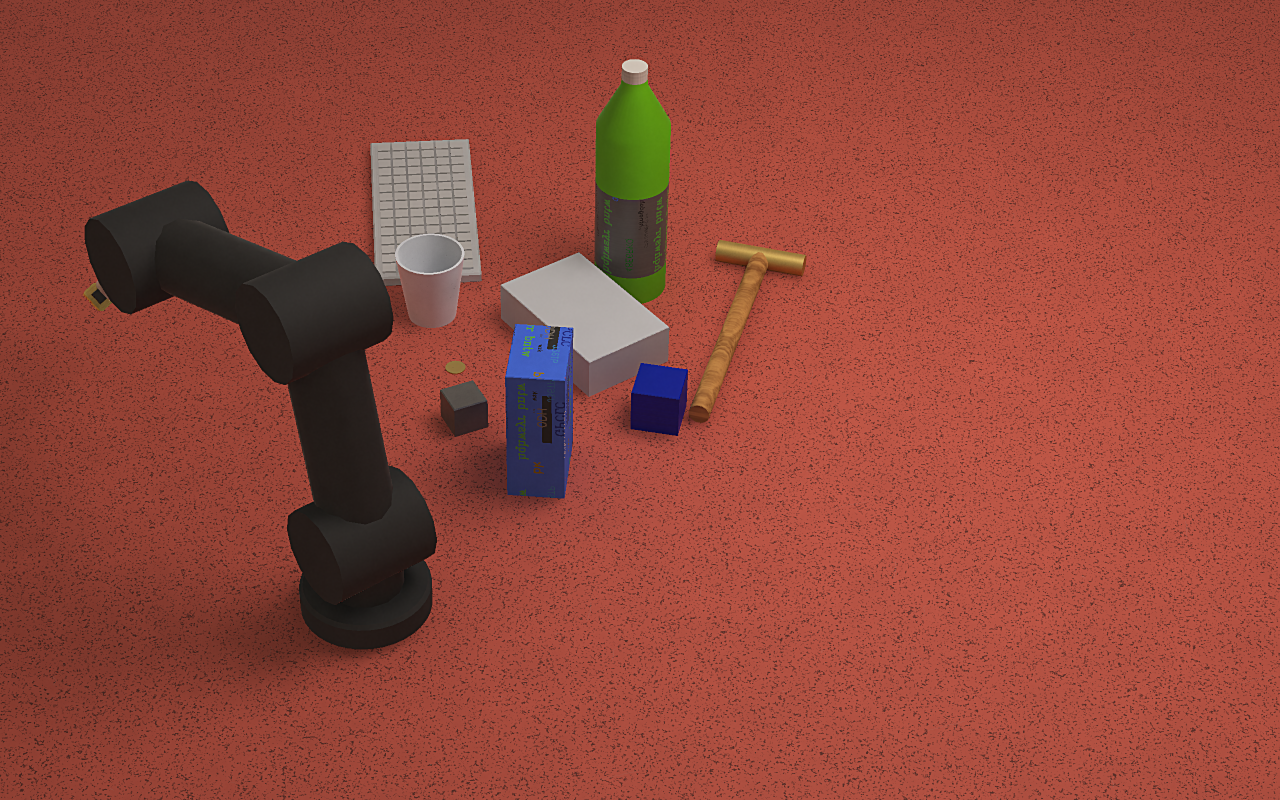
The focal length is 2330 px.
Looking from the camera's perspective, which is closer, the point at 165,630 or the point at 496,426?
the point at 165,630

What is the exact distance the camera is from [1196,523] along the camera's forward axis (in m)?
2.555

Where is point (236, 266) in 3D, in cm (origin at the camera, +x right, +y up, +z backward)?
(-39.2, 13.0, -226.1)

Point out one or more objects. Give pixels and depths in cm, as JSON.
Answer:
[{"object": "block", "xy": [659, 399], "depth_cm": 262.0}, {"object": "keyboard", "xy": [423, 200], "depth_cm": 297.3}]

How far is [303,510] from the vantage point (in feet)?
7.624

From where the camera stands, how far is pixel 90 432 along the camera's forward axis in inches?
103.62

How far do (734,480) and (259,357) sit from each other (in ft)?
1.972

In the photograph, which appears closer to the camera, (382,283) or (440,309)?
(382,283)

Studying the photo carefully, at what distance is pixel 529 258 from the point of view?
290.6cm

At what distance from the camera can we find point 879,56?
3296 millimetres

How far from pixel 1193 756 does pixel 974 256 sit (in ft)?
2.753

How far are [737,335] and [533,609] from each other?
49.9cm

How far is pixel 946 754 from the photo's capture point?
228.8cm

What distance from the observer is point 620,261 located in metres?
2.797

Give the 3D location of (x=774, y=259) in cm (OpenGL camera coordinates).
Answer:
(16.6, 17.4, -287.8)

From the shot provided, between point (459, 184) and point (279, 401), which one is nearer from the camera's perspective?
point (279, 401)

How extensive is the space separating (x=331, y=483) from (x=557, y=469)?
0.325m

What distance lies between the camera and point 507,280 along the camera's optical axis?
9.415 ft
